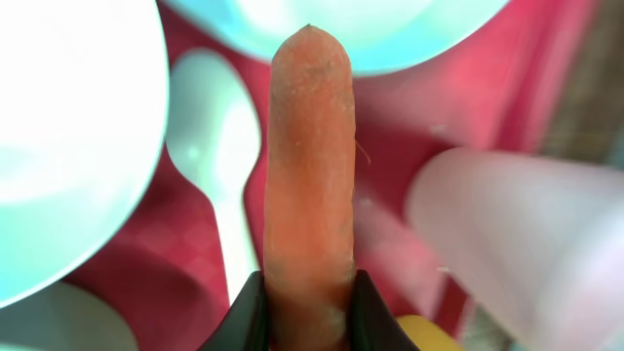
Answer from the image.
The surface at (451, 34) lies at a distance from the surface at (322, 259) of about 110 mm.
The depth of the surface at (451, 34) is 129 mm.
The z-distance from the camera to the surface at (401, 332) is 61 mm.
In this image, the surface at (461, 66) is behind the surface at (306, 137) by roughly 89 mm.
